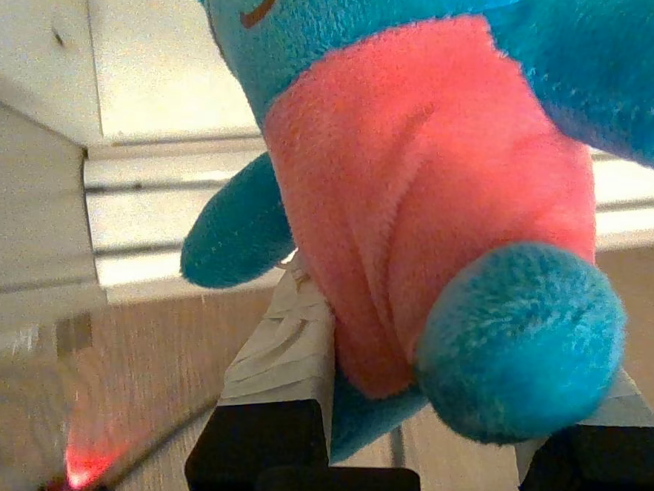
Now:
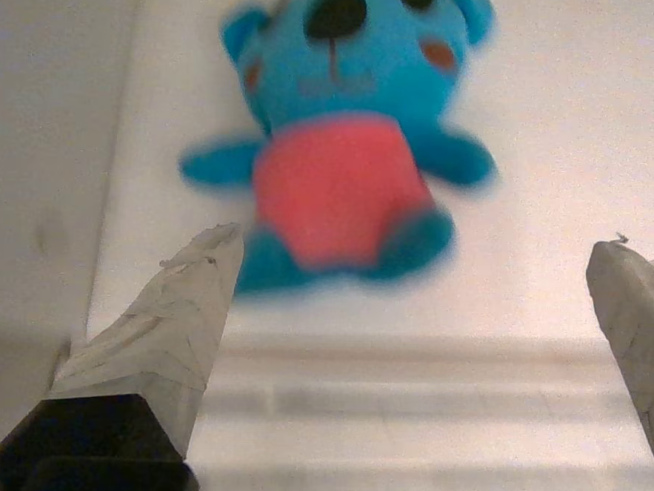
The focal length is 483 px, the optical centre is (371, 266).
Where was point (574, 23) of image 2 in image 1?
out of view
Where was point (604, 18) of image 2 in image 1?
out of view
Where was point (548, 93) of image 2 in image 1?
out of view
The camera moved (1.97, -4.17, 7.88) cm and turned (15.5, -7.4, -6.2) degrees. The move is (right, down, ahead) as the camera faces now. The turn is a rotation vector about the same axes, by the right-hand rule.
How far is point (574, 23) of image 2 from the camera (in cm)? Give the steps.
Same point in image 1: out of view, so can't triangulate
Depth by eye ≈ 32.2 cm
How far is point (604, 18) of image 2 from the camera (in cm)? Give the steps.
Same point in image 1: out of view, so can't triangulate
Depth by eye ≈ 32.6 cm
